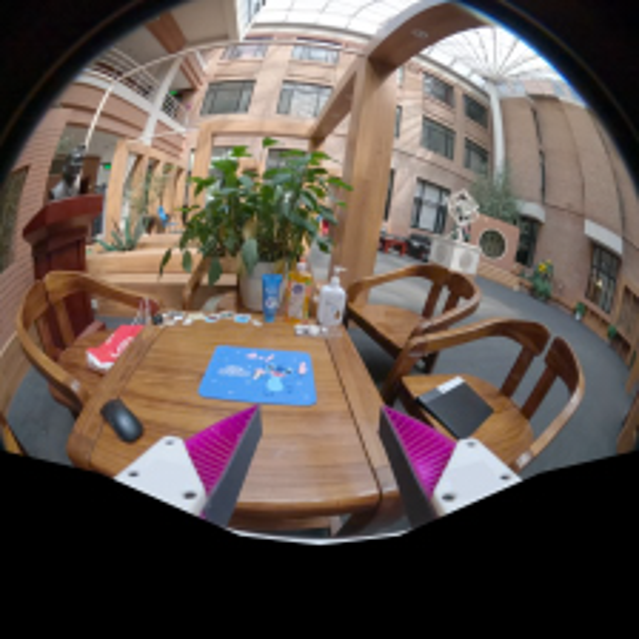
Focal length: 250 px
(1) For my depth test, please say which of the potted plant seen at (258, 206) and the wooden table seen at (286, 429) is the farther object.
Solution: The potted plant
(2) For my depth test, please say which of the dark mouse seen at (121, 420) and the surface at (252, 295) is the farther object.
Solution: The surface at (252, 295)
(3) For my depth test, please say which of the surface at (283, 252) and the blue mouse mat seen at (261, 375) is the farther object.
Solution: The surface at (283, 252)
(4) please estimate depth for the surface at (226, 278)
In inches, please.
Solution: 73.8 inches
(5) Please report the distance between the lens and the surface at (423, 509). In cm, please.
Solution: 6.4 centimetres
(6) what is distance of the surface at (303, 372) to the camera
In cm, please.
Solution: 59.8 centimetres
